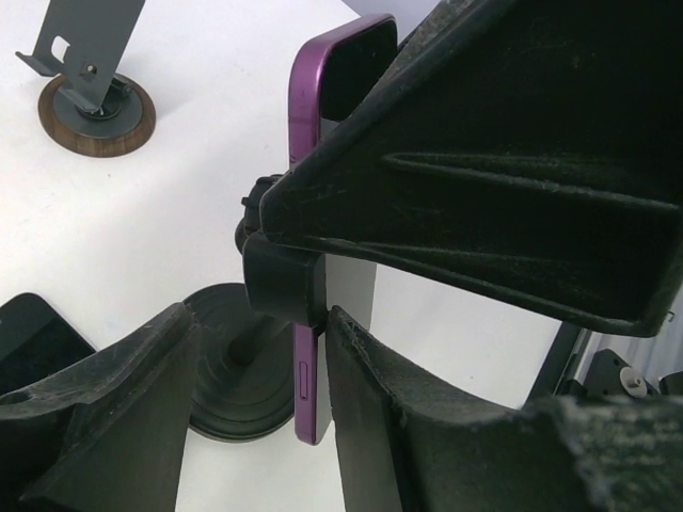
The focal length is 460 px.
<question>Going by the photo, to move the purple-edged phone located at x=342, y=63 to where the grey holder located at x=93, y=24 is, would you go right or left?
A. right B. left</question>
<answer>B</answer>
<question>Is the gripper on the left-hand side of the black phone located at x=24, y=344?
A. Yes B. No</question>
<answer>B</answer>
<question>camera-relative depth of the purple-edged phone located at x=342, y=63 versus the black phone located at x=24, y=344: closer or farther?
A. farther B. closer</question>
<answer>B</answer>
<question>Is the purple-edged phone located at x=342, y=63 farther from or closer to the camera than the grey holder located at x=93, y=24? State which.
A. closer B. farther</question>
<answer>A</answer>
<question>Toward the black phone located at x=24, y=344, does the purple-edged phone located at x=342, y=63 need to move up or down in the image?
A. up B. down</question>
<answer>B</answer>
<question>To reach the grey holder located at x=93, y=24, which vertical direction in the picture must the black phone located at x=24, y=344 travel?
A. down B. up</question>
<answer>B</answer>
